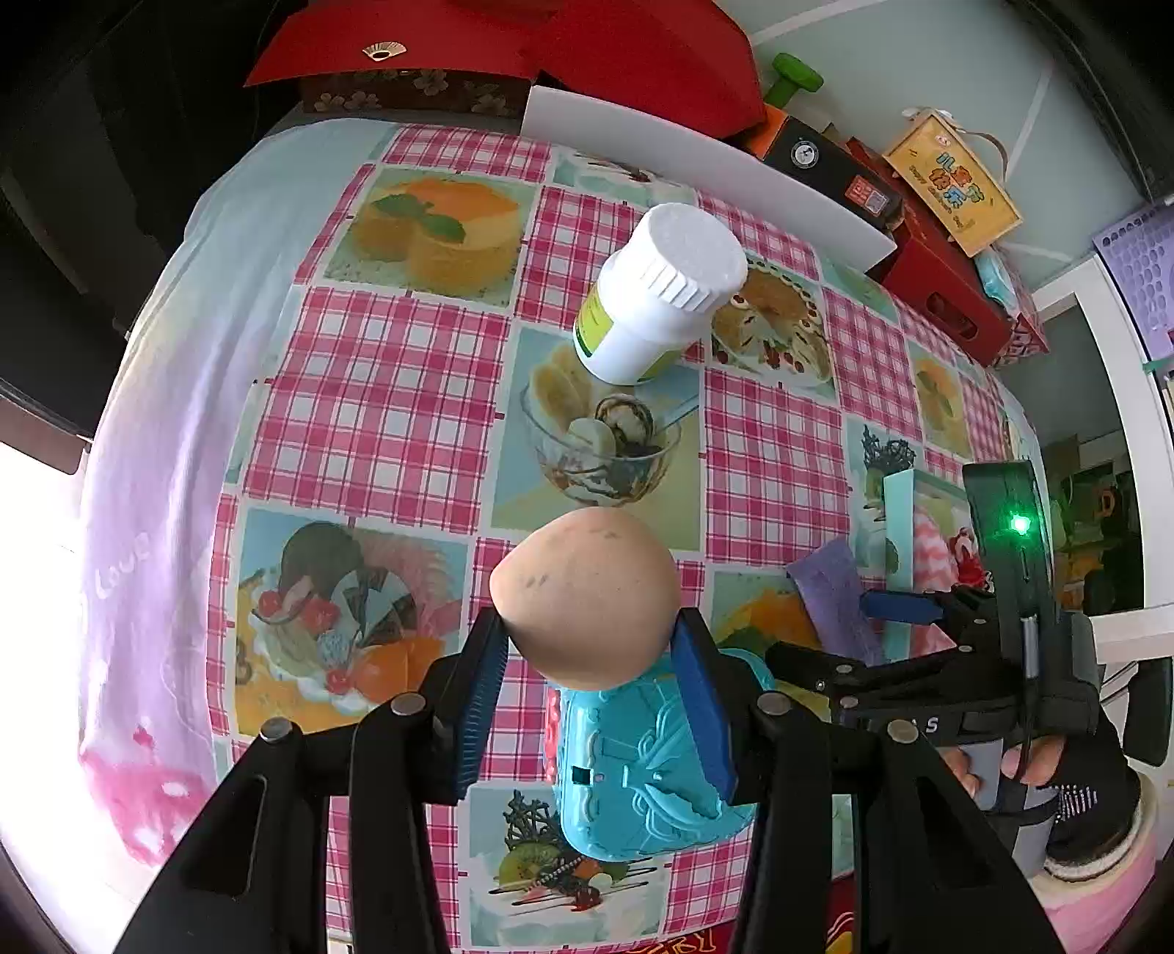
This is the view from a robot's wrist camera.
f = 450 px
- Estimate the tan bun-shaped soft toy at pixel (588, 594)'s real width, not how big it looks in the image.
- 4.4 cm
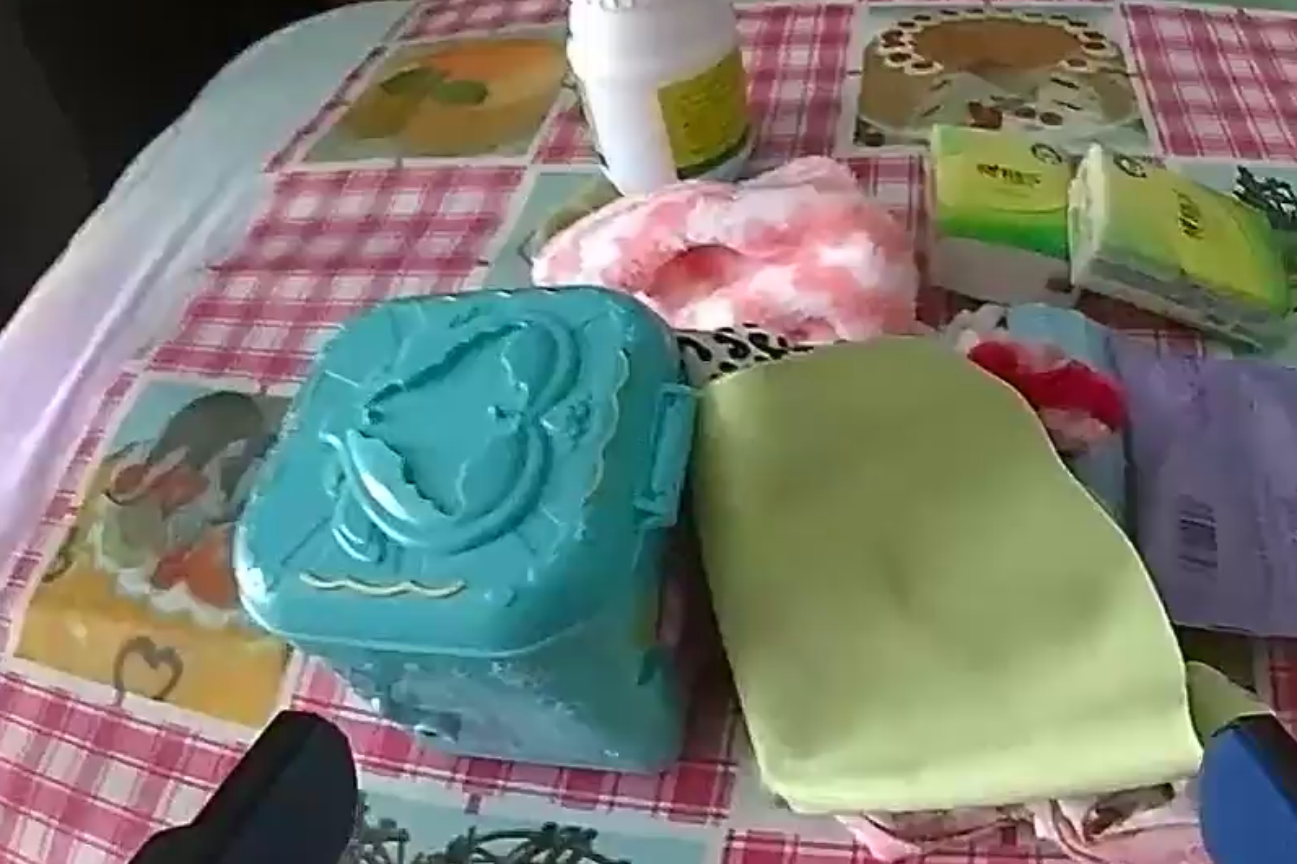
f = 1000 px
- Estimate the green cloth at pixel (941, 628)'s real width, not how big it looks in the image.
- 7.7 cm
